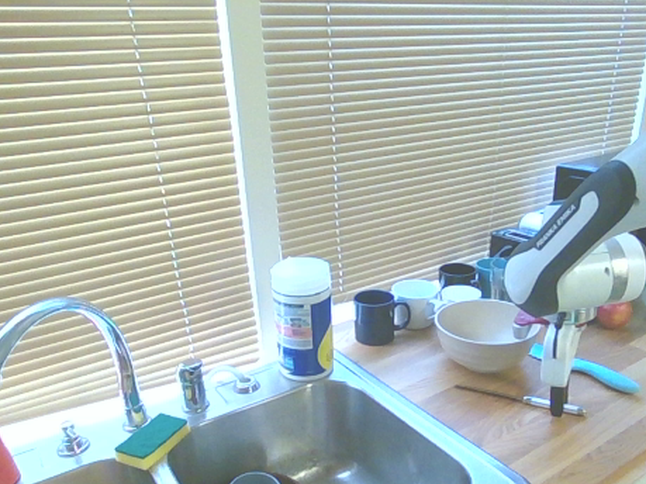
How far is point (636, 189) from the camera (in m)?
0.540
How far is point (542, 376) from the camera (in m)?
0.803
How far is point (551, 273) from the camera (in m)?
0.658
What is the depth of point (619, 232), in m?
0.580
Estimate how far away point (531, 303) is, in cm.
70.1
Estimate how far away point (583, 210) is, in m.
0.592
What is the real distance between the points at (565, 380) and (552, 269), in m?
0.217
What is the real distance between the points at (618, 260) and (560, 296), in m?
0.084
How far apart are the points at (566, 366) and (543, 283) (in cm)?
17.6
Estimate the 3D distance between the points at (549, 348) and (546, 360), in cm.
1.9
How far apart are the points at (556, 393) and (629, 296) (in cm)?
21.9
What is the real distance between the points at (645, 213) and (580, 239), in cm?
6.9
